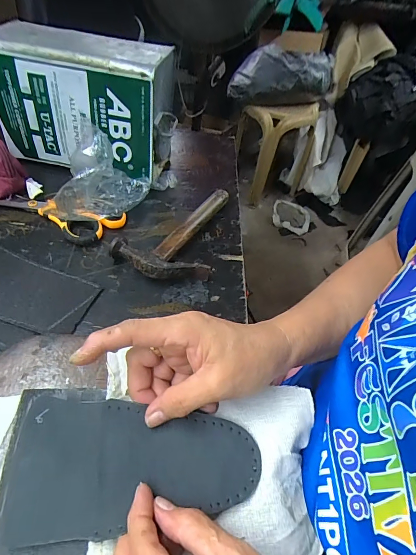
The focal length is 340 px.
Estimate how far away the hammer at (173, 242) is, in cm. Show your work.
Edge pixels: (109, 255), (228, 197)
True size parallel to the image plane ≈ 17.1 cm
Apparent size = √((228 - 109)² + (255 - 197)²) = 132 px
Depth = focal length · true size / apparent size = 340 · 17.1 / 132 = 44.0 cm
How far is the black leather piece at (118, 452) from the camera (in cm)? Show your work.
Edge pixels: (10, 471), (261, 471)
True size parallel to the image plane ≈ 17.9 cm
Apparent size = 261 - 10 = 251 px
Depth = focal length · true size / apparent size = 340 · 17.9 / 251 = 24.2 cm
